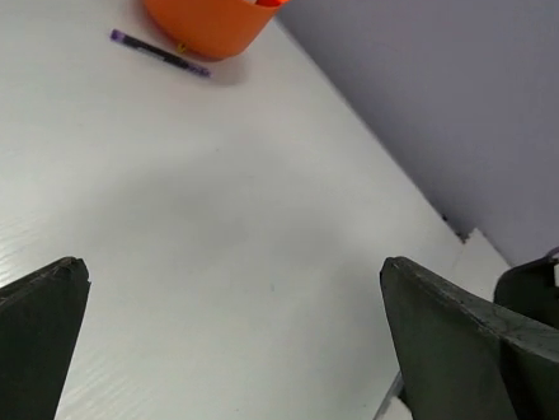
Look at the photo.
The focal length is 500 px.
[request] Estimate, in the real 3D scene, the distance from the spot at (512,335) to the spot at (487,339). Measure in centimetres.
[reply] ~0.4 centimetres
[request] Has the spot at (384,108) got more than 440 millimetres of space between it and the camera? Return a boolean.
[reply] True
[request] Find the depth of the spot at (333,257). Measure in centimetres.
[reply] ~51.5 centimetres
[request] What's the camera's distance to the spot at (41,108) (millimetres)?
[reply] ~384 millimetres
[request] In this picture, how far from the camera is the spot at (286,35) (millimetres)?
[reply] ~741 millimetres
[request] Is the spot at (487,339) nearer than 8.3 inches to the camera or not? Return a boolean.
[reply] True
